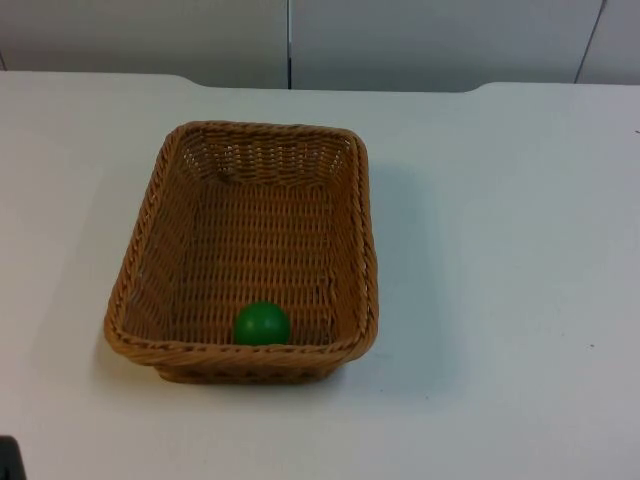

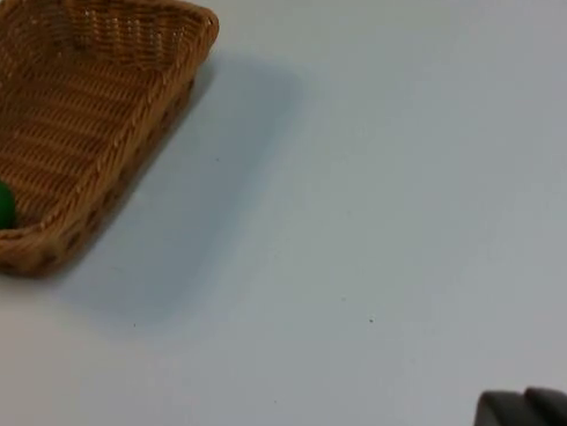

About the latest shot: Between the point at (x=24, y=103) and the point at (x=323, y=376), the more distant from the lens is the point at (x=24, y=103).
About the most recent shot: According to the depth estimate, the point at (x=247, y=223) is 517 millimetres from the camera.
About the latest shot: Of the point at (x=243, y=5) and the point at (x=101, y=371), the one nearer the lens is the point at (x=101, y=371).
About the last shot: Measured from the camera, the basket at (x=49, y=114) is 599 millimetres away.
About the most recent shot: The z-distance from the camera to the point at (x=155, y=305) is 467 millimetres.
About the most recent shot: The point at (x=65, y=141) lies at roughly 574 millimetres from the camera.
